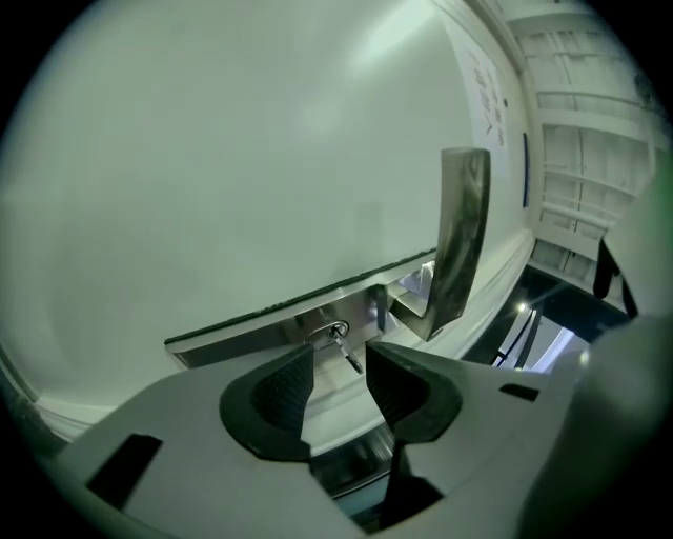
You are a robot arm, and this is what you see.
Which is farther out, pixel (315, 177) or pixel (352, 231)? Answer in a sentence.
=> I'd go with pixel (352, 231).
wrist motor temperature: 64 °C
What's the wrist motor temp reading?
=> The wrist motor is at 64 °C.
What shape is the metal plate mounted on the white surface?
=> long, narrow rectangle
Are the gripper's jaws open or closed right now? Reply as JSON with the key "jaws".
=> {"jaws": "open"}
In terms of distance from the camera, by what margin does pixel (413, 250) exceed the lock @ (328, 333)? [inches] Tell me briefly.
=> 1.0 inches behind.
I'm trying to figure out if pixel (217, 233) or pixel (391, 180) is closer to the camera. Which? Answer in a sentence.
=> Pixel (217, 233) is in front.
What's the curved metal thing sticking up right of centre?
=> a door handle
